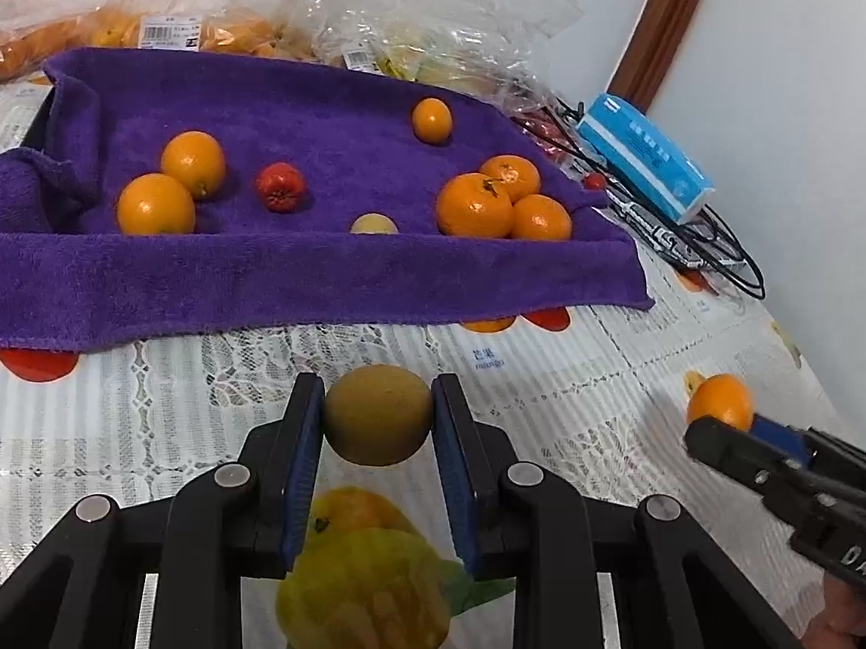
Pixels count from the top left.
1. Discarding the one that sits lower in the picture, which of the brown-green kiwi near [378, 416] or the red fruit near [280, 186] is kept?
the red fruit
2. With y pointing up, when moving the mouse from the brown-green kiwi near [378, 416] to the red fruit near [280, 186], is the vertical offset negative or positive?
positive
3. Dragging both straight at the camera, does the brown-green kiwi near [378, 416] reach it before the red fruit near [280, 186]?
yes
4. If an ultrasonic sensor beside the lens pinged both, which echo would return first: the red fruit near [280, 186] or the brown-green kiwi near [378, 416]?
the brown-green kiwi
